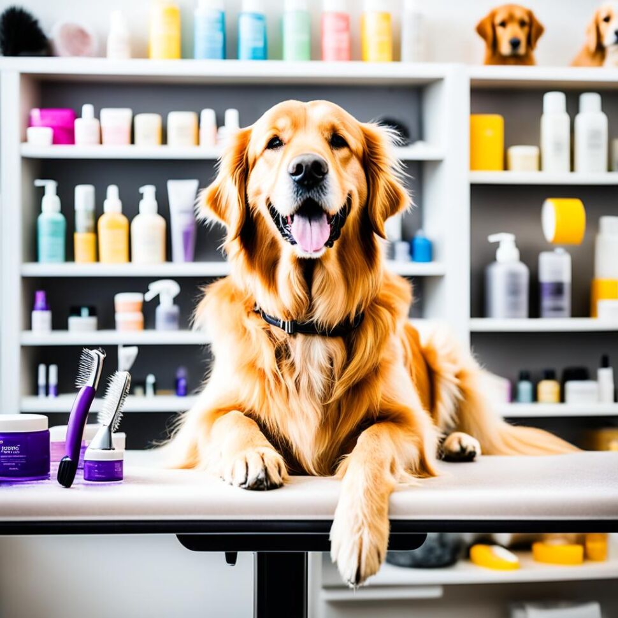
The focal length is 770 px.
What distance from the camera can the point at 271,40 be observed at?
2.65m

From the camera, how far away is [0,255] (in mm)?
2414

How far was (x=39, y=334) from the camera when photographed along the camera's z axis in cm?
244

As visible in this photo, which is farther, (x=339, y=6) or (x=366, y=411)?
(x=339, y=6)

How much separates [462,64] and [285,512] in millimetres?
2216

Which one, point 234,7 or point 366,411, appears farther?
point 234,7

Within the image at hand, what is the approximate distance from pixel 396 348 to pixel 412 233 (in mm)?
1557

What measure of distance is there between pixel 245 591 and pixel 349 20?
75.0 inches

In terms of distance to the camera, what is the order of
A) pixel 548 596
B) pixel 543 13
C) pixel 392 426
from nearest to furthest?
pixel 392 426
pixel 548 596
pixel 543 13

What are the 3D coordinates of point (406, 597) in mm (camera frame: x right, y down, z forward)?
(285, 843, 2238)

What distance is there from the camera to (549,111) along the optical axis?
261 cm

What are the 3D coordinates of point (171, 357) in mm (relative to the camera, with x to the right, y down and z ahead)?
(-477, 169, 2664)

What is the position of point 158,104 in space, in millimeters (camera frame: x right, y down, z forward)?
(-528, -716, 2689)

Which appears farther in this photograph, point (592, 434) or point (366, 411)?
point (592, 434)

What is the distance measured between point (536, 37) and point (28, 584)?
245 centimetres

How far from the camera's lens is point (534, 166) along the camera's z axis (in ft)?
8.57

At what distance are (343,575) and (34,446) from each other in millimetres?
433

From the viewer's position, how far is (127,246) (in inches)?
99.4

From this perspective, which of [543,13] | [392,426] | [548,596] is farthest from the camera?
[543,13]

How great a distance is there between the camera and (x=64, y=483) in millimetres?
945

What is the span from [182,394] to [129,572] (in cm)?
58

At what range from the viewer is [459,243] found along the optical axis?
8.25 feet

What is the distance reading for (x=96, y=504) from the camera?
2.89 ft
